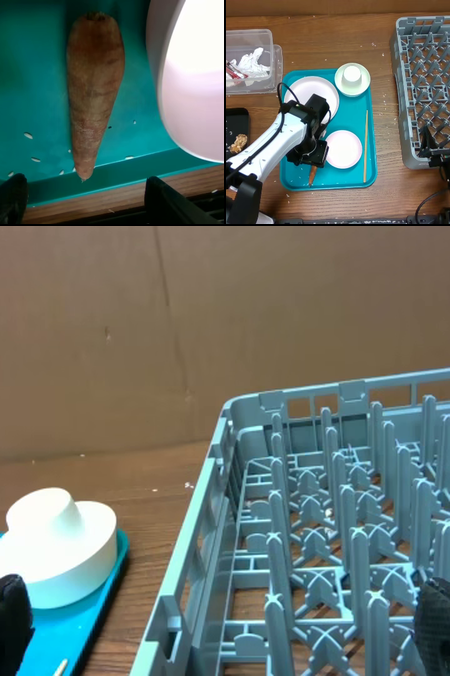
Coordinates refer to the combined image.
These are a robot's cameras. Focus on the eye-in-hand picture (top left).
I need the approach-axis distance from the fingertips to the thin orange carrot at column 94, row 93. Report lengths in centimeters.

1.3cm.

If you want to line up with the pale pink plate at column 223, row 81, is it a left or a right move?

Right.

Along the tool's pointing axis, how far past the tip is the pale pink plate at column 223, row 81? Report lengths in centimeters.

4.5cm.

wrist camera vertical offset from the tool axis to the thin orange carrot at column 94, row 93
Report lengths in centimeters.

4.0cm up.

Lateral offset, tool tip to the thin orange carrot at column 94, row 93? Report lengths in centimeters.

0.4cm to the right.

